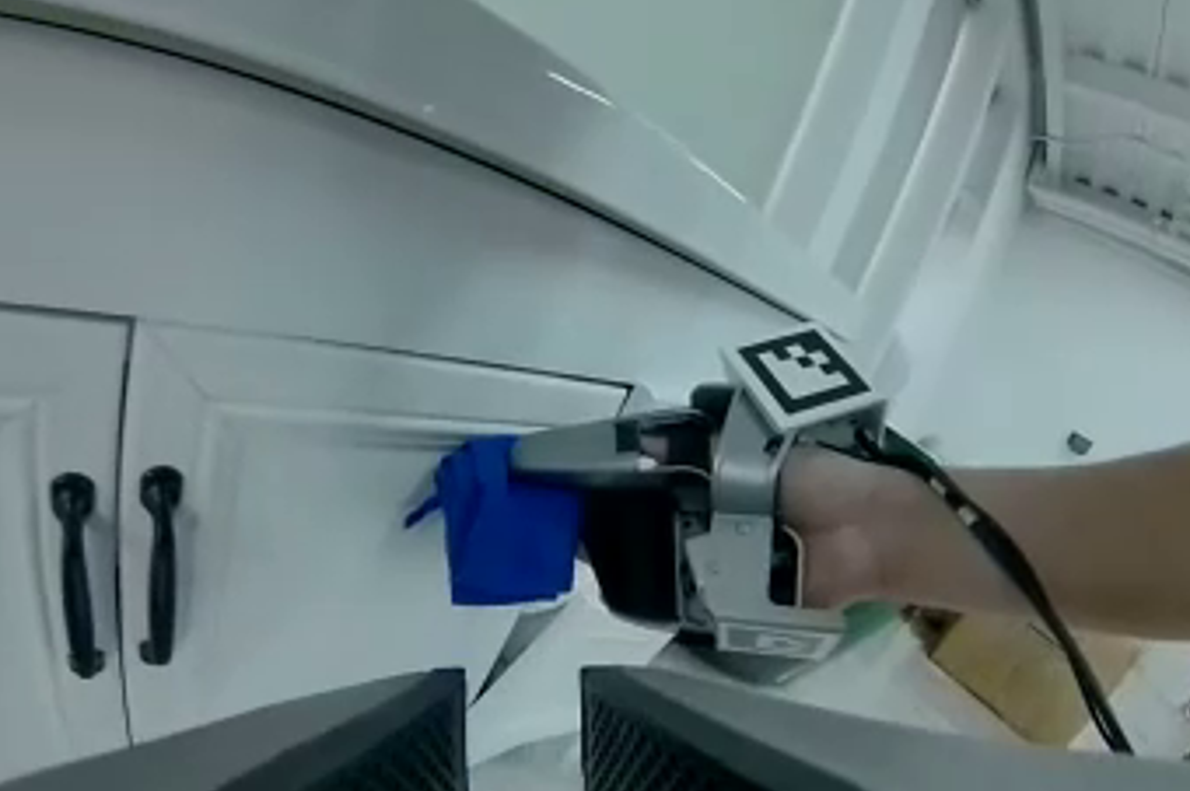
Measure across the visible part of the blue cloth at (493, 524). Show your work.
Real size ≈ 8.9 cm
Edge pixels: (493, 439), (493, 603)
Size in the image = 603 − 439 = 164 px
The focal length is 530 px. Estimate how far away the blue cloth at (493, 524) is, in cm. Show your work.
Depth = focal length × real size ÷ size in the image = 530 × 8.9 ÷ 164 = 28.8 cm
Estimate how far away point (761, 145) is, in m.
1.33
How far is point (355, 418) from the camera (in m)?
0.25
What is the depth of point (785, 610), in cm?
21.3
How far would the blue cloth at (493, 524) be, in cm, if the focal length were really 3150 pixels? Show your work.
Depth = focal length × real size ÷ size in the image = 3150 × 8.9 ÷ 164 = 170.9 cm
